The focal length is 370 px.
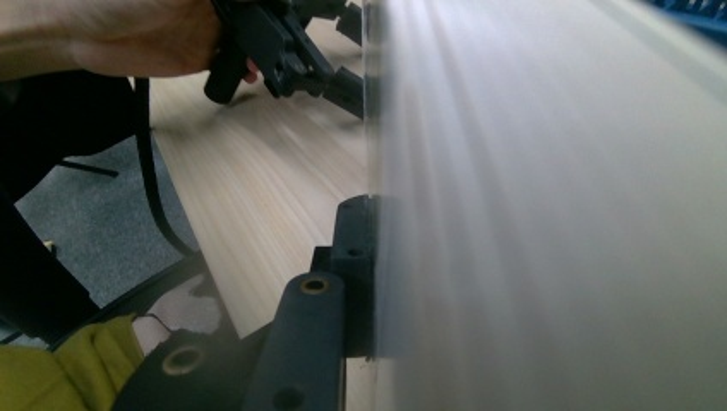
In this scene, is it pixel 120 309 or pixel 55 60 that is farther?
pixel 120 309

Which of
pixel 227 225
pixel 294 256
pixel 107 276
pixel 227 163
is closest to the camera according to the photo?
pixel 294 256

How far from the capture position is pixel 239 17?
222mm

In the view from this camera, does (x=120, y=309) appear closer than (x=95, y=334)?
No

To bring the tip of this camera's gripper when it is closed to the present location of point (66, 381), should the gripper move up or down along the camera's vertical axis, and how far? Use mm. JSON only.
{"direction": "down", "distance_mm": 101}

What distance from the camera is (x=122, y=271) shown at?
123.1cm

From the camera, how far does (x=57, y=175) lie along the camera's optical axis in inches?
66.24

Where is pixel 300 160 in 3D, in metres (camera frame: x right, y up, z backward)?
(-0.042, 0.031, -0.254)

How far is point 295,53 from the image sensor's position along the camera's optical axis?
0.741 feet

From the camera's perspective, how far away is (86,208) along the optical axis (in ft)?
4.879

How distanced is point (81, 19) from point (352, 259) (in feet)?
0.806

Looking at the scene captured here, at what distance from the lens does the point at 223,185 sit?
0.254 meters

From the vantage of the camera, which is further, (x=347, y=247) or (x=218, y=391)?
(x=347, y=247)

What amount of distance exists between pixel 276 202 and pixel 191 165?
0.300ft

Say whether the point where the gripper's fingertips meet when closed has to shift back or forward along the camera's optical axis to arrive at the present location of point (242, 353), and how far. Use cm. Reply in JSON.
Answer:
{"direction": "back", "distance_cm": 5.5}

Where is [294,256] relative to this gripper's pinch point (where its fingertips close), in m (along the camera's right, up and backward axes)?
(-0.046, -0.021, -0.091)

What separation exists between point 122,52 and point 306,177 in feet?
0.478

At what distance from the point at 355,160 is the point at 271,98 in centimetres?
11.8

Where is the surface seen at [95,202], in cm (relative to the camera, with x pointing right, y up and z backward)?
(-108.2, 0.8, -149.6)

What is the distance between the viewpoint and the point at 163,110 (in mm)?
339

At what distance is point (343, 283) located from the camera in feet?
0.231

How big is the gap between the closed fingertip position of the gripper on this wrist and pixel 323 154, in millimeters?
149

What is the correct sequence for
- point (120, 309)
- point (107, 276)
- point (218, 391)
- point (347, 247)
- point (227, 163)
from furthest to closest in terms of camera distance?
point (107, 276)
point (120, 309)
point (227, 163)
point (347, 247)
point (218, 391)

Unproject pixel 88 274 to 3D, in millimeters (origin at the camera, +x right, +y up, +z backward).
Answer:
(-931, -237, -1254)

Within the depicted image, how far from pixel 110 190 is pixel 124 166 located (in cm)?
14.3

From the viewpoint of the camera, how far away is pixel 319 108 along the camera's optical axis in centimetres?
28.7
